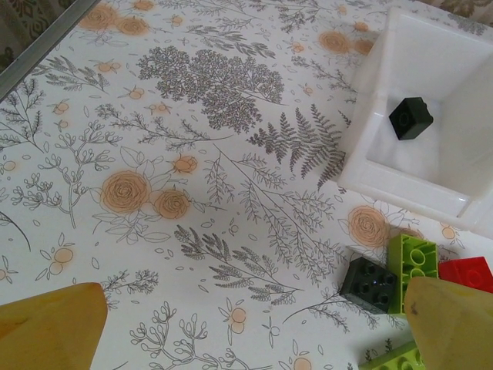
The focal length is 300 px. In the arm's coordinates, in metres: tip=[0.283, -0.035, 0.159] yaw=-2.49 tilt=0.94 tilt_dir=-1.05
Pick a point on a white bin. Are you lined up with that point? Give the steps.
White bin: pixel (400, 182)
Where the gripper would land if lowered straight down: (220, 321)
Offset right in the picture ~ 0.142 m
Offset up in the picture ~ 0.102 m
Picture right, in the arm's axes = (cos(yaw), sin(yaw)) = (cos(-2.49), sin(-2.49)) = (-0.795, -0.606)
Picture up, in the arm's axes = (-sin(yaw), cos(yaw)) = (0.606, -0.795)
Move = offset right * picture right + offset up * picture up = 0.142 * (-0.795, -0.606) + 0.102 * (0.606, -0.795) = (-0.051, -0.167) m
Target = tip + move = (0.283, -0.035) + (-0.051, -0.167) = (0.232, -0.202) m
Length of the move = sqrt((-0.051)**2 + (-0.167)**2) = 0.175 m
Lined up (within 0.02 m)? 0.175 >= 0.02, so no
